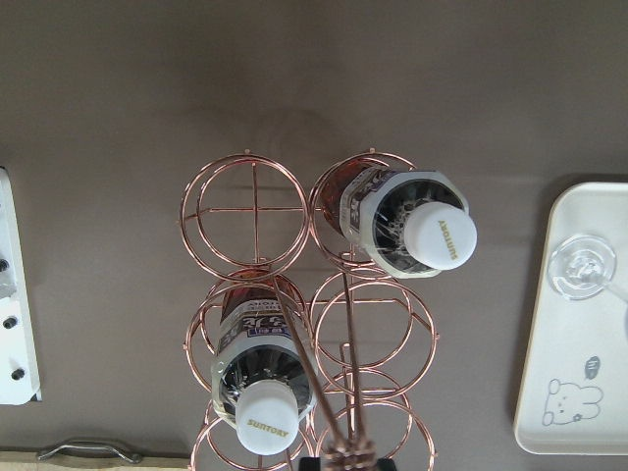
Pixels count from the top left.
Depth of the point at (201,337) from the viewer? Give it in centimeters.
47.5
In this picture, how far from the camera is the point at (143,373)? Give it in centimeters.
48.6
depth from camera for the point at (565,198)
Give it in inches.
17.1
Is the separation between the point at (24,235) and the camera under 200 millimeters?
no
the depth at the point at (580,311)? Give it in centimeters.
46.7
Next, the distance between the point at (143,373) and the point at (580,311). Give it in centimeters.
46.0
